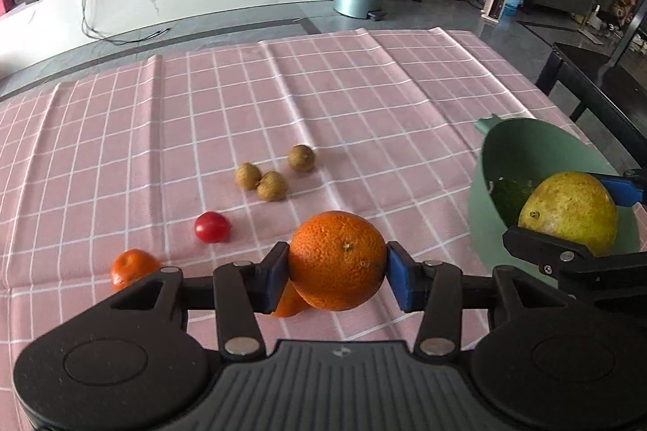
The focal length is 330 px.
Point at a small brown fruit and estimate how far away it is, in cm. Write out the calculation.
Pixel: (273, 187)
Edge pixels: (257, 186), (288, 186)
Size in pixels = 288 - 257 = 31 px
True size ≈ 2.7 cm
Distance = focal length × true size / size in pixels = 330 × 2.7 / 31 = 28.7 cm
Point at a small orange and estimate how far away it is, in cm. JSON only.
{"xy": [132, 266], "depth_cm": 20.5}
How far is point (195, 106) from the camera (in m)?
0.374
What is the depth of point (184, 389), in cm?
4.4
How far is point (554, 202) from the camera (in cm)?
14.6
